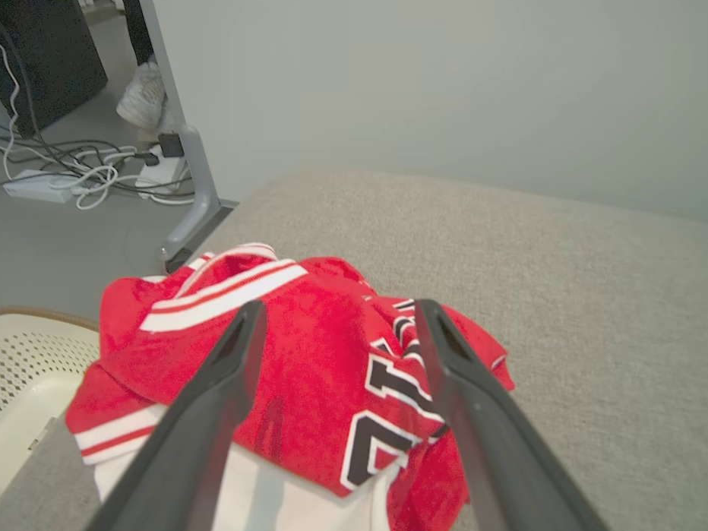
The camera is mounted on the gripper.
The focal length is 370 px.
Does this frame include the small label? Nope
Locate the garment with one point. <318, 352>
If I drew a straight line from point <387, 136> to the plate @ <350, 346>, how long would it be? Not found
